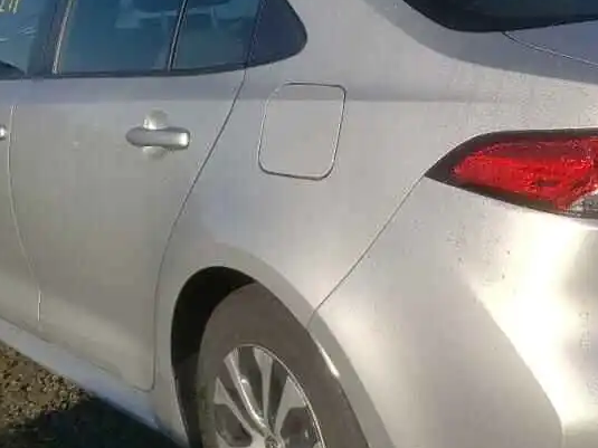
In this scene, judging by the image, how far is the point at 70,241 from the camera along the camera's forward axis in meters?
3.37

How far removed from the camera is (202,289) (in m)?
2.88

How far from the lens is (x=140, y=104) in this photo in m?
3.06

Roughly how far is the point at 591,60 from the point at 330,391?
2.75ft

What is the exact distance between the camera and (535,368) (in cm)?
203

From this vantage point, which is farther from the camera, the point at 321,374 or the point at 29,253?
the point at 29,253

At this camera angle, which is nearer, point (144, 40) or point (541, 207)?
point (541, 207)

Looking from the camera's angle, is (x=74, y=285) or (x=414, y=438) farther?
(x=74, y=285)

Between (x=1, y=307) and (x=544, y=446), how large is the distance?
7.57 feet

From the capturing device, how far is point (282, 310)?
260 centimetres

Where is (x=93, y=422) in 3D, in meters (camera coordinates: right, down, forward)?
(-0.63, 0.62, 3.94)

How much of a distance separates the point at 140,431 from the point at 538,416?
204 cm

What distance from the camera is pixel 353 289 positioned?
7.62ft

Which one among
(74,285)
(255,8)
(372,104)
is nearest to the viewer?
(372,104)

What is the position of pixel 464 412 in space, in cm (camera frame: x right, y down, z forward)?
(29, 33, 215)

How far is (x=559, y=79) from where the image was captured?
2.09 m

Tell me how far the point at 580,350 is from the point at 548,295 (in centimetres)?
11

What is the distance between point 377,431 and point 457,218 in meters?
0.46

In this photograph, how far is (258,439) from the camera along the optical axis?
285 centimetres

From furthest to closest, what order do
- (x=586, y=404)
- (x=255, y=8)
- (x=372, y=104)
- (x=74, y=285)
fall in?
(x=74, y=285) > (x=255, y=8) > (x=372, y=104) > (x=586, y=404)

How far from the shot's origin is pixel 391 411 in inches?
89.7

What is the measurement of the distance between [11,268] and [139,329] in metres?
0.80

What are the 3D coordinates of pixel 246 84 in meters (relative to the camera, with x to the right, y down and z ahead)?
(-0.11, -0.30, 2.74)
